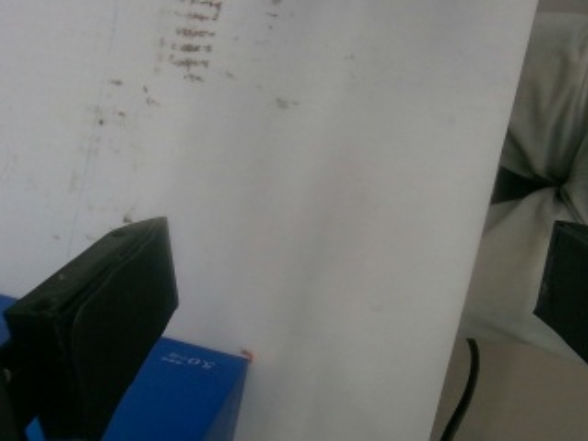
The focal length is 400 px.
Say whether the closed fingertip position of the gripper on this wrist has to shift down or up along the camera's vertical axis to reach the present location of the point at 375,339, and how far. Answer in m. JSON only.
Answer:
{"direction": "down", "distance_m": 0.079}

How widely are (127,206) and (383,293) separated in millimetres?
199

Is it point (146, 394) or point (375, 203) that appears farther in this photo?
point (375, 203)

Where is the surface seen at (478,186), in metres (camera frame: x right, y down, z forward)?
(0.133, -0.024, 0.279)

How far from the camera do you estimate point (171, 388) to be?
0.243m

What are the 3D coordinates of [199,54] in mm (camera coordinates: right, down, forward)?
(-69, -122, 296)

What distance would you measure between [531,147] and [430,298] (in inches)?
10.70

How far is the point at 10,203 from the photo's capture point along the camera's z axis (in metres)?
0.313

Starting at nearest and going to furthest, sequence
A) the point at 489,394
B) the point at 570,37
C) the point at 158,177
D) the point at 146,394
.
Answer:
1. the point at 146,394
2. the point at 158,177
3. the point at 570,37
4. the point at 489,394

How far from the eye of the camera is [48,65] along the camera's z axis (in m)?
0.308

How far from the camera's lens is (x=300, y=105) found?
0.951ft

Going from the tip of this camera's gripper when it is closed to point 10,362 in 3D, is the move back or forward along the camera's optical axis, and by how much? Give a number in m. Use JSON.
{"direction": "back", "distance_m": 0.052}

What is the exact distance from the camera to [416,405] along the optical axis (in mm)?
286

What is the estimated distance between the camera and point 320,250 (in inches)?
11.44

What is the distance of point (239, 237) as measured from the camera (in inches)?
11.66

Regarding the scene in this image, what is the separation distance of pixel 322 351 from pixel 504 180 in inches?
13.50

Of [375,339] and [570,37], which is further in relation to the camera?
[570,37]

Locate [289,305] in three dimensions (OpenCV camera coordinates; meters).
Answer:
(-0.003, 0.063, 0.294)

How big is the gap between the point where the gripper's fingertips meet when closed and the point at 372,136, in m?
0.190

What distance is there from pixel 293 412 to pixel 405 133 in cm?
22.1

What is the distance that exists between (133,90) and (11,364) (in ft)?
0.914

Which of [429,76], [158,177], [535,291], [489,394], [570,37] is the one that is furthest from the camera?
[489,394]

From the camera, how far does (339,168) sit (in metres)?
0.288

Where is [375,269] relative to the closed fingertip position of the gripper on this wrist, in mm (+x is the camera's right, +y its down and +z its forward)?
(44, 28, 174)

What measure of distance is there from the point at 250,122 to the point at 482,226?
0.184 m

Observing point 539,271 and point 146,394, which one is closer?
point 146,394

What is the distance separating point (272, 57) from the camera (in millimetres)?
291
